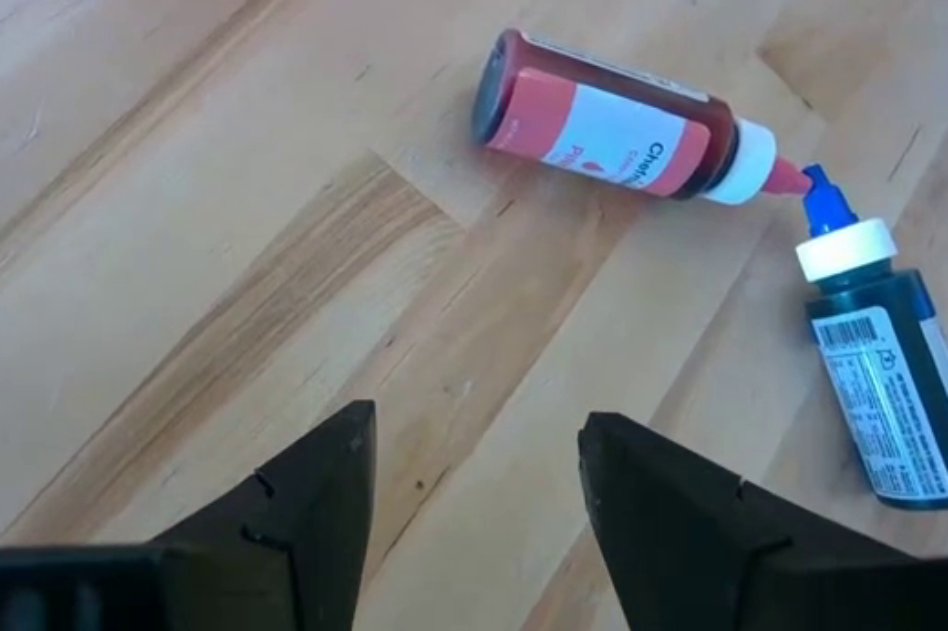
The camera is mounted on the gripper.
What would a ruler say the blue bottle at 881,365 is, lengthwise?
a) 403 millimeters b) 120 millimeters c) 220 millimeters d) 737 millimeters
b) 120 millimeters
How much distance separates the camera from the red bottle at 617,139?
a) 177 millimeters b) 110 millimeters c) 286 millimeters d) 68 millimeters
a) 177 millimeters
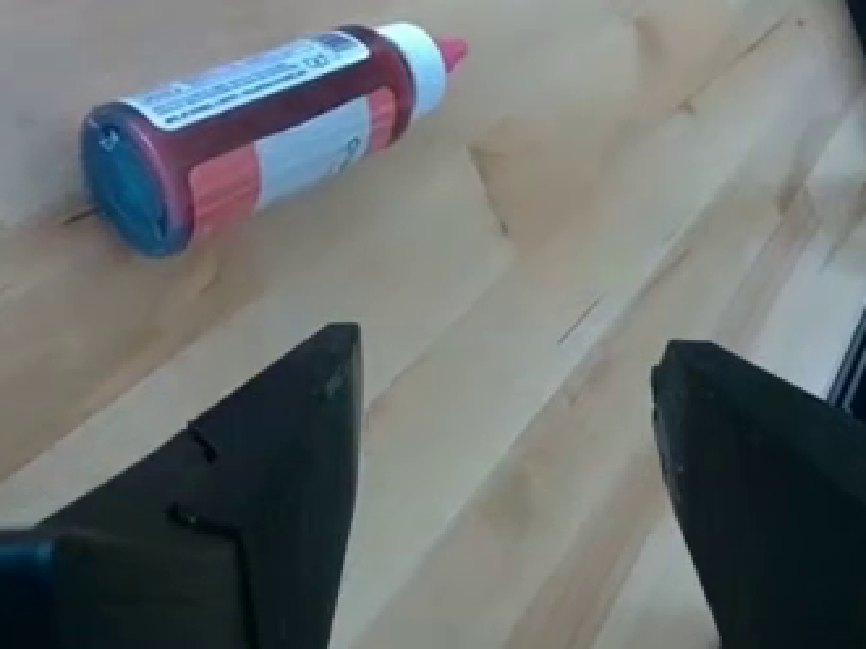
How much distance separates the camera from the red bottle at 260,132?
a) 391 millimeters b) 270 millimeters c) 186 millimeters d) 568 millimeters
c) 186 millimeters
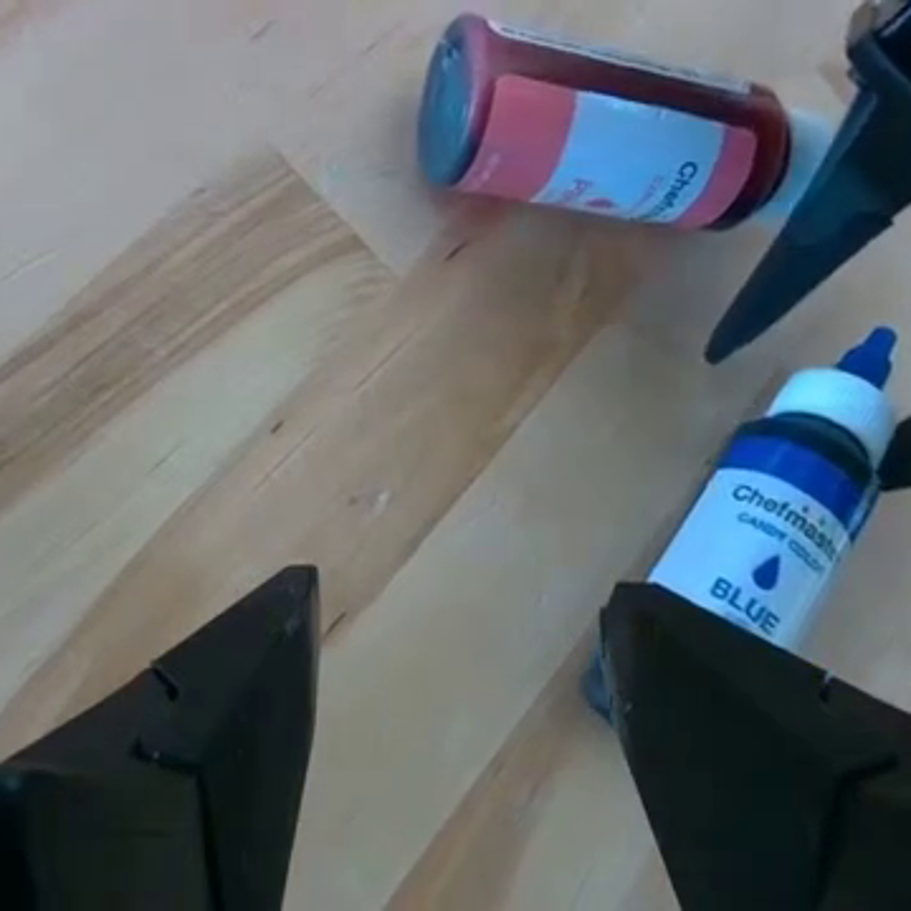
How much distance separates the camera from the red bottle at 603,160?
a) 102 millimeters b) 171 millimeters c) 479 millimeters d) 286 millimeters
b) 171 millimeters
